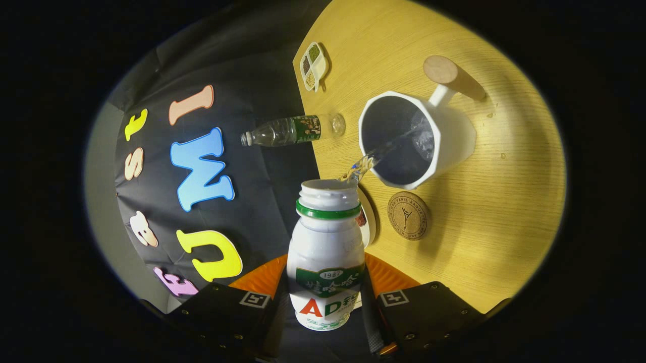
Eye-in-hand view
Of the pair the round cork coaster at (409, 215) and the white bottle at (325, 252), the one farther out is the round cork coaster.
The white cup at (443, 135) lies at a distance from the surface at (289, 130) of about 257 mm.
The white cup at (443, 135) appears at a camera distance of 68 mm.
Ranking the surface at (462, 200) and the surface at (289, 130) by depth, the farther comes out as the surface at (289, 130).
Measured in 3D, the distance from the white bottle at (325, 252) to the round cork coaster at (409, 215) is 184 mm.
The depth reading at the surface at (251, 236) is 612 mm.
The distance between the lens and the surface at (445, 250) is 174 mm.
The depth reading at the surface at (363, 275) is 105 mm.
